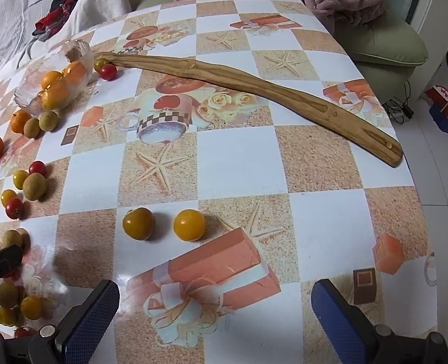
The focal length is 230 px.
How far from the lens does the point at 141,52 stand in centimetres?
26.9

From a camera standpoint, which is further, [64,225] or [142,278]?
[64,225]

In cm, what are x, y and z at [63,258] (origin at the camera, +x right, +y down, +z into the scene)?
(-13.5, 5.9, 15.0)

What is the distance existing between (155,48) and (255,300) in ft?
1.037

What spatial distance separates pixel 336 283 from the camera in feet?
0.432

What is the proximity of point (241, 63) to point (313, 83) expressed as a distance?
81 millimetres

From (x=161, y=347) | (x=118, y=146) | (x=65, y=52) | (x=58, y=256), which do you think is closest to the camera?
(x=161, y=347)

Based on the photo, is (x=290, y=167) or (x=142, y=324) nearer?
(x=142, y=324)

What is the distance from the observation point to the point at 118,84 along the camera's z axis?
0.240m

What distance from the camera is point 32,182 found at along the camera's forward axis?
162mm

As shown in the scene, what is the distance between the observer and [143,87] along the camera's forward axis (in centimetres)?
22.9

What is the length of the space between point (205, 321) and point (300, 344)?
0.217 ft

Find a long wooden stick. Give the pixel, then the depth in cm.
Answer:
[257,87], 20.1 cm

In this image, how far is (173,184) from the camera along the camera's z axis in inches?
6.77

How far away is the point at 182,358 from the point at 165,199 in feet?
0.378

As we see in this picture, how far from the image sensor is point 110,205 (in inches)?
6.63

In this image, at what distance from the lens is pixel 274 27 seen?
0.274m

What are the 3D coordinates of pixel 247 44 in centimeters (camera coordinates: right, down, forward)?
(3.0, -17.8, 25.5)
